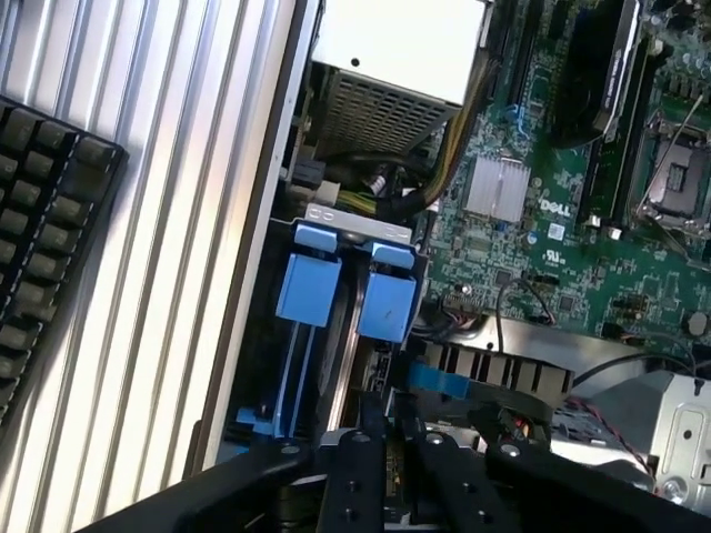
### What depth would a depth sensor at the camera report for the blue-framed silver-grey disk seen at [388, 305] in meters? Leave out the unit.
0.182

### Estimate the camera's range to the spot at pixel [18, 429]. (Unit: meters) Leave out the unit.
0.302

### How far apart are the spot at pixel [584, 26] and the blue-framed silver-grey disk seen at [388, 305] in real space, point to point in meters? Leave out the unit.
0.274

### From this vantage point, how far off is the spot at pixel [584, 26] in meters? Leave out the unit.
0.309

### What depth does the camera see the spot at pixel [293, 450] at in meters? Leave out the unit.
0.102

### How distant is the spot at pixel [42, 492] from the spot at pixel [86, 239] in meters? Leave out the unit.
0.188

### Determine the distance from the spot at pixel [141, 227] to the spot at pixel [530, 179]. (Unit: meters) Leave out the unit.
0.294

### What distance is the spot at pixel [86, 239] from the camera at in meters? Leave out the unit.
0.289

